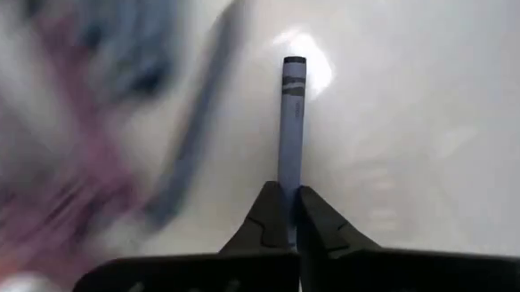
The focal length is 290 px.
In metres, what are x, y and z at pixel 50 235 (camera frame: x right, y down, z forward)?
(-0.091, 0.039, 0.124)

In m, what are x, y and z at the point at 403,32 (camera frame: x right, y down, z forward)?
(0.067, -0.053, 0.136)

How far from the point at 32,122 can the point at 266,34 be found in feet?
0.365

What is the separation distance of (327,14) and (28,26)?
133mm

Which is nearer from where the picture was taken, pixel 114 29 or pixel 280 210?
pixel 280 210

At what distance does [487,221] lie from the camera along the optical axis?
0.131m

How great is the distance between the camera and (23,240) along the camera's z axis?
0.123 m

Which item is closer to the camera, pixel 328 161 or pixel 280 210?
pixel 280 210

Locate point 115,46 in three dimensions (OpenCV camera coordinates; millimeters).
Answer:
(-64, -44, 127)

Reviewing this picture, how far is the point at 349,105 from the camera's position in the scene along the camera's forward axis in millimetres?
134

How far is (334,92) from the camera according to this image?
13.4 cm

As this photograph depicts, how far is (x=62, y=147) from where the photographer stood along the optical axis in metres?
0.126

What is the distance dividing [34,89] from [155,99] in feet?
0.173

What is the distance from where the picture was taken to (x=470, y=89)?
0.440ft

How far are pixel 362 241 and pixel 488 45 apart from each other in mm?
128

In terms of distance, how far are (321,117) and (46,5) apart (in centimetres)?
13.1

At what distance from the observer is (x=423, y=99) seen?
5.28 inches

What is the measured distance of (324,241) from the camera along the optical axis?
6.5 centimetres

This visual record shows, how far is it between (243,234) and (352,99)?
0.302ft

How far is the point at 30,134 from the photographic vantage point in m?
0.126

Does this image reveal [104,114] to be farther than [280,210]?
Yes
